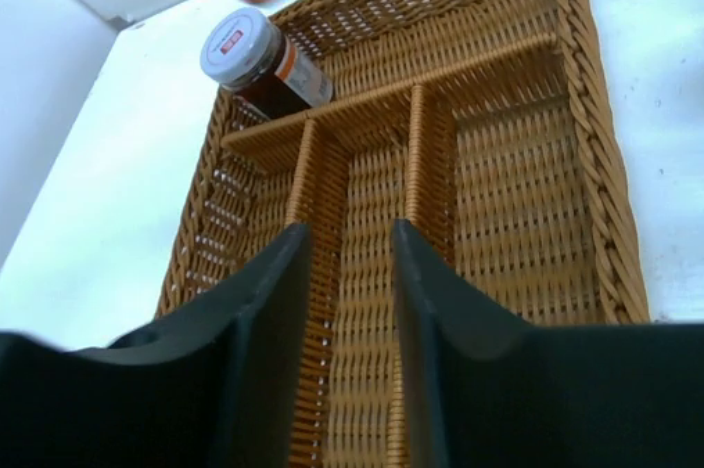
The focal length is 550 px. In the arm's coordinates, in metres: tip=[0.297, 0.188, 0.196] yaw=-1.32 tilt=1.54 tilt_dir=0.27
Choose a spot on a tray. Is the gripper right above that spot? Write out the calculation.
Tray: pixel (603, 173)
Where the gripper would land: (555, 383)
Error right in the picture ≈ 0.057 m
Error up in the picture ≈ 0.065 m
Picture right, in the arm's axes = (cos(yaw), sin(yaw)) = (cos(-1.32), sin(-1.32)) = (0.248, -0.969)
Picture up, in the arm's axes = (-sin(yaw), cos(yaw)) = (0.969, 0.248)
Move = error right × picture right + error up × picture up = 0.057 × (0.248, -0.969) + 0.065 × (0.969, 0.248) = (0.077, -0.039) m
New position = tip + move = (0.297, 0.188) + (0.077, -0.039) = (0.374, 0.149) m
Length of the move = √(0.077² + (-0.039)²) = 0.086 m
Lined up (within 0.02 m)? 0.086 ≥ 0.02, so no
